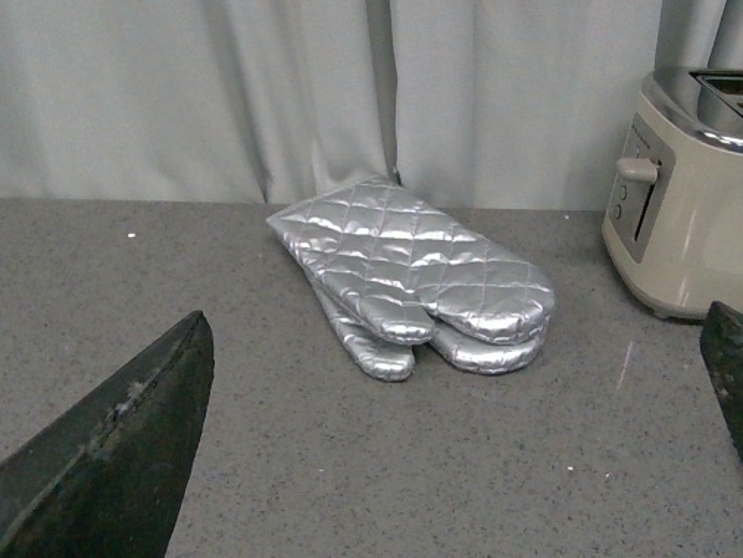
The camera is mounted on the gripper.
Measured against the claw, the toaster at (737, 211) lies right.
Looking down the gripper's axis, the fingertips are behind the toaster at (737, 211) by 12.2 inches.
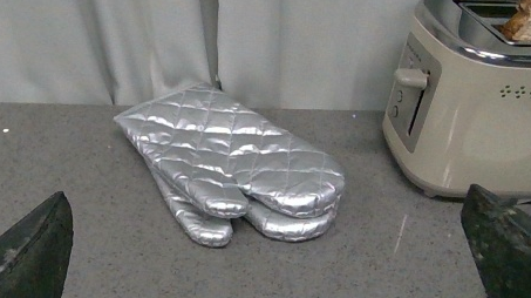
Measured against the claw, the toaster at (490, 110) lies right.
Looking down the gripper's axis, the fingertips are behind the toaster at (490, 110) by 12.3 inches.
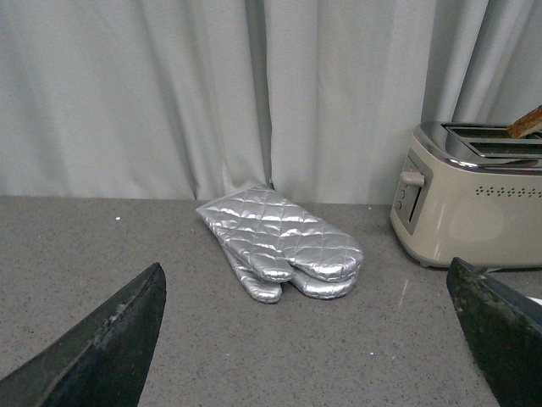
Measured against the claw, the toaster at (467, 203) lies right.
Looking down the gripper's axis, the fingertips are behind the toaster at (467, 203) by 12.2 inches.
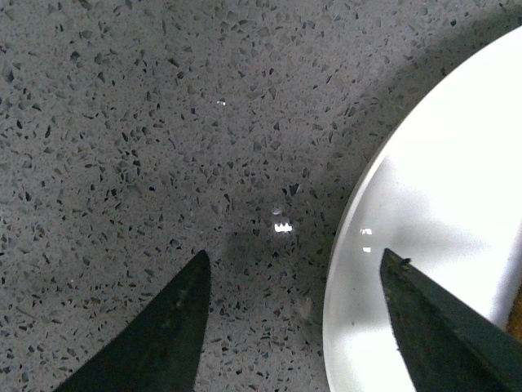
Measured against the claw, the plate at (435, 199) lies right.
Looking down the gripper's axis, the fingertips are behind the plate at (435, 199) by 0.7 inches.
